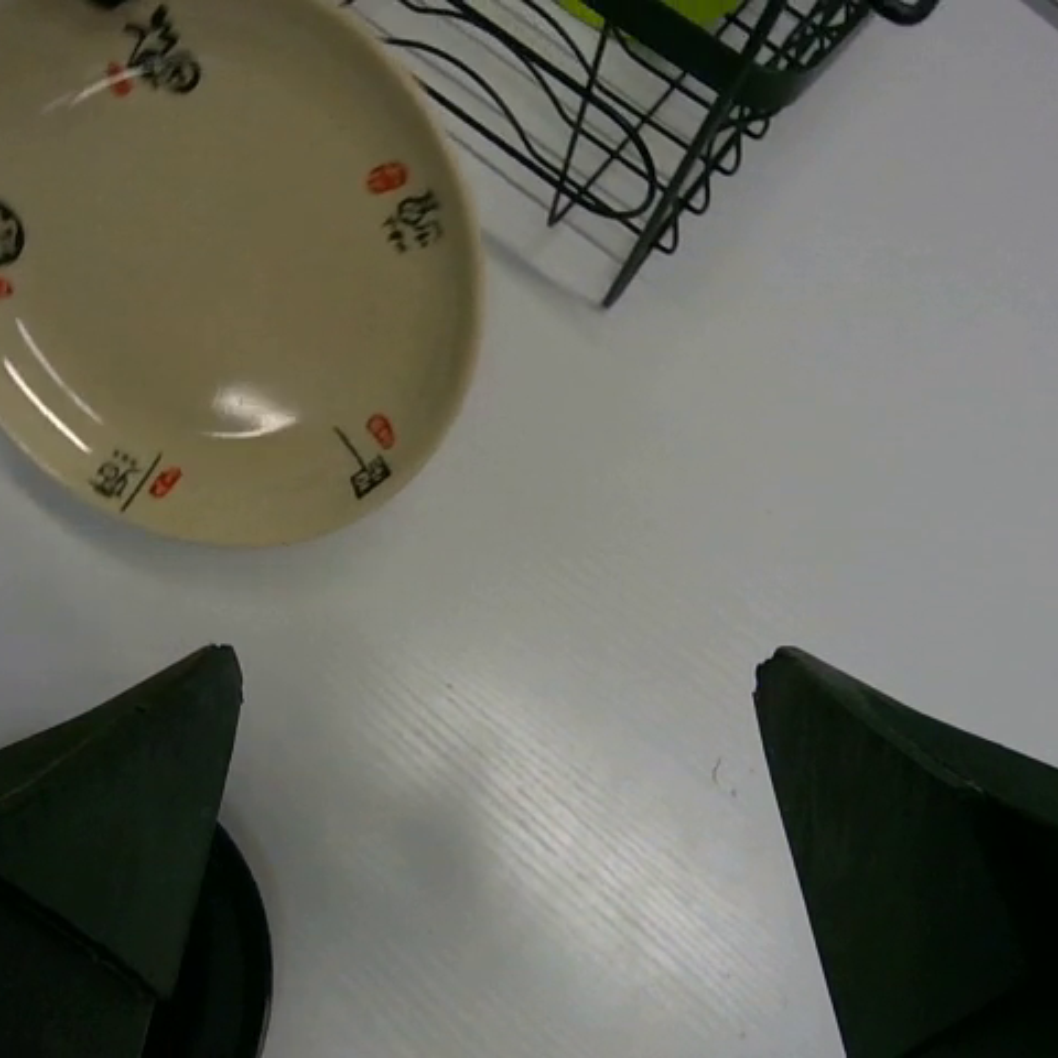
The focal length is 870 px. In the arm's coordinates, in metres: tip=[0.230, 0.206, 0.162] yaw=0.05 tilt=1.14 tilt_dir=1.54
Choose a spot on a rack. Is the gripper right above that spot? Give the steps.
Rack: at (613, 122)
Where the gripper would land: (426, 733)
Offset right in the picture ≈ 0.084 m
Offset up in the picture ≈ 0.282 m
Picture right, in the arm's axes = (cos(yaw), sin(yaw)) = (cos(0.05), sin(0.05)) = (0.999, 0.050)
Picture up, in the arm's axes = (-sin(yaw), cos(yaw)) = (-0.050, 0.999)
Move = offset right × picture right + offset up × picture up = 0.084 × (0.999, 0.050) + 0.282 × (-0.050, 0.999) = (0.070, 0.286) m
Goal = tip + move = (0.230, 0.206) + (0.070, 0.286) = (0.300, 0.492) m
Distance to move = √(0.070² + 0.286²) = 0.294 m
Lined up (within 0.02 m)? 0.294 ≥ 0.02, so no
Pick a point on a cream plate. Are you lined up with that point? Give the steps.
Cream plate: at (197, 236)
Where the gripper would land: (426, 733)
Offset right in the picture ≈ -0.073 m
Offset up in the picture ≈ 0.127 m
Picture right, in the arm's axes = (cos(yaw), sin(yaw)) = (cos(0.05), sin(0.05)) = (0.999, 0.050)
Picture up, in the arm's axes = (-sin(yaw), cos(yaw)) = (-0.050, 0.999)
Move = offset right × picture right + offset up × picture up = -0.073 × (0.999, 0.050) + 0.127 × (-0.050, 0.999) = (-0.079, 0.123) m
Goal = tip + move = (0.230, 0.206) + (-0.079, 0.123) = (0.151, 0.329) m
Distance to move = √((-0.079)² + 0.123²) = 0.146 m
Lined up (within 0.02 m)? 0.146 ≥ 0.02, so no
